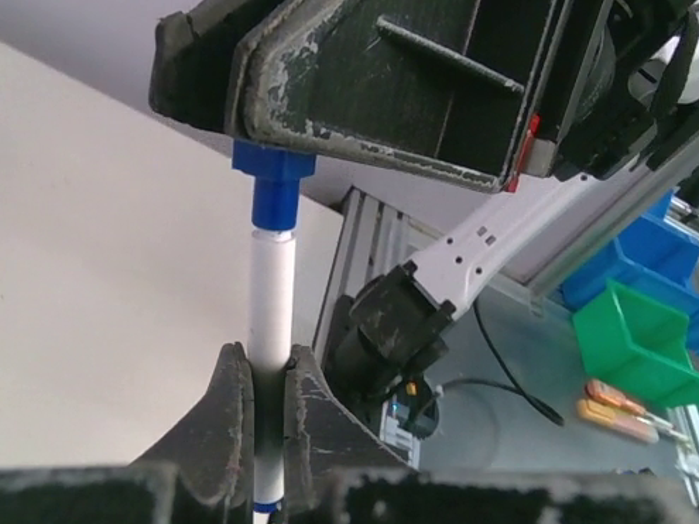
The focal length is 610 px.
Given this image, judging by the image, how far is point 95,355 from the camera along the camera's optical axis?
0.503 meters

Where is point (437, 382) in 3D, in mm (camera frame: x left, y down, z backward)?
(-95, 134, -686)

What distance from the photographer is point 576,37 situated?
0.153 m

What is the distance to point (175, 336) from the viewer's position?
55.8 cm

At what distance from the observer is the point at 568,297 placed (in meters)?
0.905

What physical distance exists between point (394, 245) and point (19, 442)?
0.519 metres

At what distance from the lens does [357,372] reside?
22.30 inches

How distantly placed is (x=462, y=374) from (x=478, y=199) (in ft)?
0.841

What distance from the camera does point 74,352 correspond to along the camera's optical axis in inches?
19.44

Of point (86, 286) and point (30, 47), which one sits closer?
point (86, 286)

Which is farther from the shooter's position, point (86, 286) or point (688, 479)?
point (688, 479)

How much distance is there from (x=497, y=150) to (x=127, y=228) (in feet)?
1.768

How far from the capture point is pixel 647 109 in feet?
0.879

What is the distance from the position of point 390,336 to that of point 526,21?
400mm

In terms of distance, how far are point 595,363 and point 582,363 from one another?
23mm

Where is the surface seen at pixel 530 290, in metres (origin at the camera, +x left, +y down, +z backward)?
(-0.253, 0.041, -0.895)

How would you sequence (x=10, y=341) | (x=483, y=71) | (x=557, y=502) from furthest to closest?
(x=10, y=341), (x=483, y=71), (x=557, y=502)

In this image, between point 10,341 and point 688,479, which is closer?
point 10,341

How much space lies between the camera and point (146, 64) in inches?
30.18

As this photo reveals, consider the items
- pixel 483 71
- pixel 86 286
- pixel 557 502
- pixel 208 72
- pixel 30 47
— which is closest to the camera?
pixel 557 502

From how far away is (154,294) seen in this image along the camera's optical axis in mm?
576

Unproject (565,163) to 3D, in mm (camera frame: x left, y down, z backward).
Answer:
(-91, -42, -272)

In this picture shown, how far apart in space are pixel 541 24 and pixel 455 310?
38.9 cm
